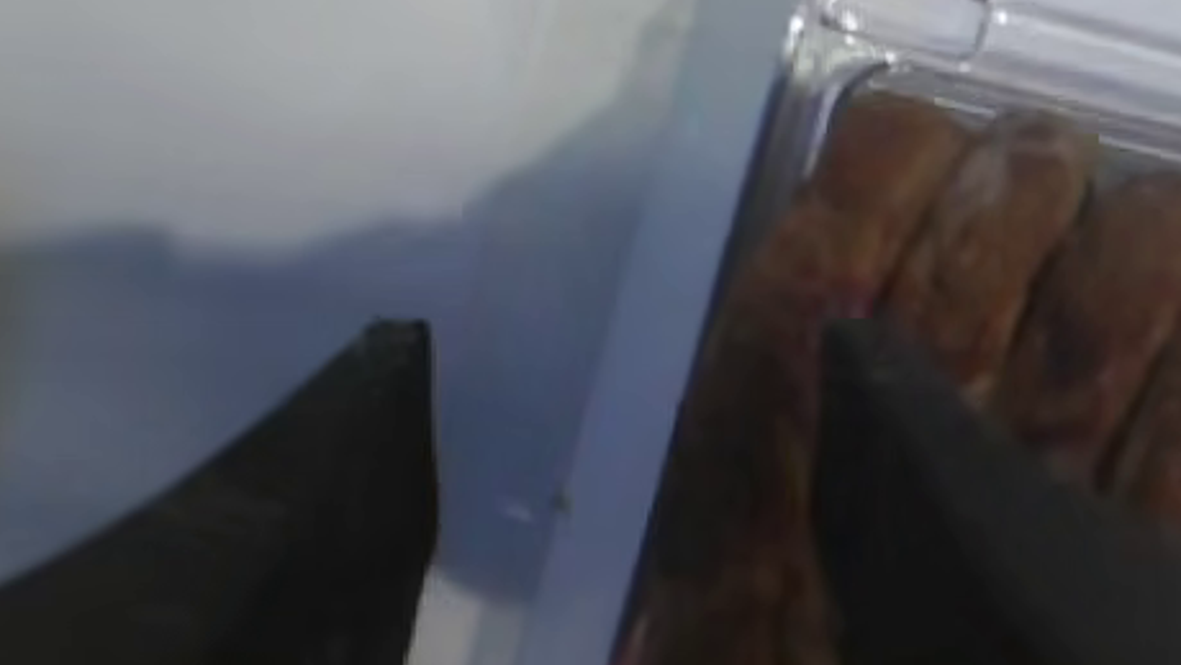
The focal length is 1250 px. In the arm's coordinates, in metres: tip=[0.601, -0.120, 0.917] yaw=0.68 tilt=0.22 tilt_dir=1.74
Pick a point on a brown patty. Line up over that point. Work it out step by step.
Brown patty: at (740, 427)
Going straight down, the gripper lands at: (571, 210)
Offset right in the image ≈ 0.016 m
Offset up in the image ≈ -0.010 m
Image right, in the arm's axes = (cos(yaw), sin(yaw)) = (cos(0.68), sin(0.68)) = (0.778, 0.629)
Image up, in the arm's axes = (-sin(yaw), cos(yaw)) = (-0.629, 0.778)
Move = offset right * image right + offset up * image up = 0.016 * (0.778, 0.629) + (-0.010) * (-0.629, 0.778) = (0.019, 0.002) m
Goal = tip + move = (0.601, -0.120) + (0.019, 0.002) = (0.620, -0.118) m
Distance to move = sqrt(0.019^2 + 0.002^2) = 0.019 m
Lined up to begin with (within 0.02 m)? 0.019 < 0.02, so yes
